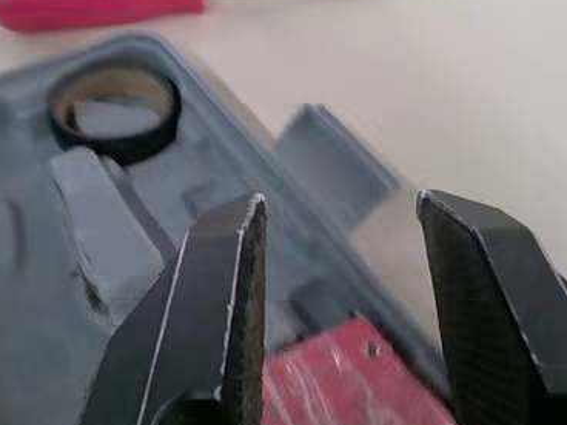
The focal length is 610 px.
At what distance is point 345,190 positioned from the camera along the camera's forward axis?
0.611 ft

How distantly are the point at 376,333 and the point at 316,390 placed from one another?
19 mm

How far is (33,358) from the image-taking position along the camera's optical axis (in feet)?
0.504

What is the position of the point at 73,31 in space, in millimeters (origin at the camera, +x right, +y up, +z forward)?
(-87, 75, 245)

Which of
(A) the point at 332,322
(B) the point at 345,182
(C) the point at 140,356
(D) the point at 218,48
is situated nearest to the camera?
(C) the point at 140,356

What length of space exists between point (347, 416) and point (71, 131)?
120 mm

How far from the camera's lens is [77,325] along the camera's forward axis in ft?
0.520

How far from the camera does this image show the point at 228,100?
226 mm

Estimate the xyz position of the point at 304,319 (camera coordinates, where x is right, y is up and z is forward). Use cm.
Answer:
(0.5, -2.7, 15.9)

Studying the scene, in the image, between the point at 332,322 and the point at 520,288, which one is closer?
the point at 520,288

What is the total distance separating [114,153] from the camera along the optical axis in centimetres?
18.8

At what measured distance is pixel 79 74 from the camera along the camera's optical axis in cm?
20.3

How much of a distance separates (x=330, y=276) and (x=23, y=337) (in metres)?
0.080

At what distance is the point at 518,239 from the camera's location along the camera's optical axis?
0.245 ft

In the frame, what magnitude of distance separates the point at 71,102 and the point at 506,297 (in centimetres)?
17.3

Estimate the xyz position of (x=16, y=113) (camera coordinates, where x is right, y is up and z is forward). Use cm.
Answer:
(-8.9, 3.3, 19.9)

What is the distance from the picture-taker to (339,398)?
140 millimetres

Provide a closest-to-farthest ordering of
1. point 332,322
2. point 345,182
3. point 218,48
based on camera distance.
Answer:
point 332,322 < point 345,182 < point 218,48

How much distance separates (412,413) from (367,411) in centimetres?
1.0

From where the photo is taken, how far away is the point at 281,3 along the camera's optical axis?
10.46 inches

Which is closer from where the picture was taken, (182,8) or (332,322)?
(332,322)

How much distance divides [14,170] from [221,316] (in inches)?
5.97

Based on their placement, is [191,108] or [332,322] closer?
[332,322]
